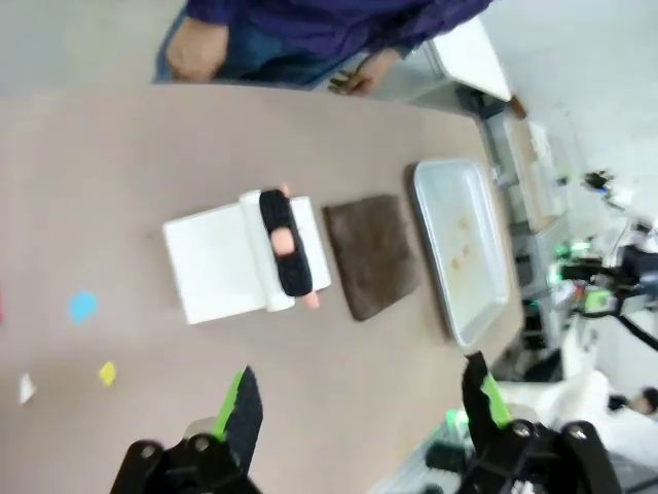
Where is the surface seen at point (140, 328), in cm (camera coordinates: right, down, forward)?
(-17.9, 7.2, 31.6)

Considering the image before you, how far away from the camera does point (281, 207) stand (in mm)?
265

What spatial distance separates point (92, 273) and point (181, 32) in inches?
14.00

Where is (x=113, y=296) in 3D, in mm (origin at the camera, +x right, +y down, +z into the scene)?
(-199, 41, 303)

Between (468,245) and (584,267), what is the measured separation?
307 mm

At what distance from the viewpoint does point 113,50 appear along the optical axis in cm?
107.9

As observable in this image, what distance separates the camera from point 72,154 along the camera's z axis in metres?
0.287

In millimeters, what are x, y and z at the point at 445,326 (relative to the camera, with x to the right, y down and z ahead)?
(215, 138, 663)

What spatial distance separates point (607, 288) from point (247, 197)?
1.547 feet

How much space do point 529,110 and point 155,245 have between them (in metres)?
3.633

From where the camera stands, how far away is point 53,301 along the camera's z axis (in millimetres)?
263

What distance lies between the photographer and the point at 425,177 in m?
0.685

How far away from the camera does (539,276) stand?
1800mm

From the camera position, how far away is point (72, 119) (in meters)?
0.288

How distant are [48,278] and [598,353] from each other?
12.892 ft

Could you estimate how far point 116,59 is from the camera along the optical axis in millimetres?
1087

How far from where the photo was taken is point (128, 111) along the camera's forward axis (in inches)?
12.99

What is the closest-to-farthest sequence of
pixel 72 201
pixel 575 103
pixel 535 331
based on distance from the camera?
1. pixel 72 201
2. pixel 535 331
3. pixel 575 103

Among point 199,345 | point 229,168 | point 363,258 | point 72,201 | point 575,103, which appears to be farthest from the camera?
point 575,103

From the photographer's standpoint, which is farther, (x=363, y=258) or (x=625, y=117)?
(x=625, y=117)

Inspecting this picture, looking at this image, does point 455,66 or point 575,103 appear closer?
point 455,66

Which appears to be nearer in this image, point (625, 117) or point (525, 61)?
point (625, 117)

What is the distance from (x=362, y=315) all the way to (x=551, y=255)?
6.055ft
